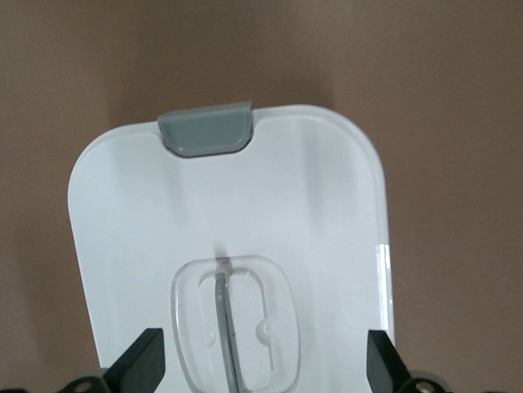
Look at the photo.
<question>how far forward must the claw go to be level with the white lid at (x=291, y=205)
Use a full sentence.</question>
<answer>Projected onto the approach axis, the distance from the fingertips to the white lid comes to 8.2 cm.</answer>
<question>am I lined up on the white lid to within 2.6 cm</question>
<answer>No.</answer>
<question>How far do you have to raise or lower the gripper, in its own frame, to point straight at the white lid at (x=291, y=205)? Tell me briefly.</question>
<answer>Move 6.4 cm up.</answer>
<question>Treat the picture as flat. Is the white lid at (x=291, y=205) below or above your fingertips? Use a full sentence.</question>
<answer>The white lid at (x=291, y=205) appears above the fingertips in the picture.</answer>
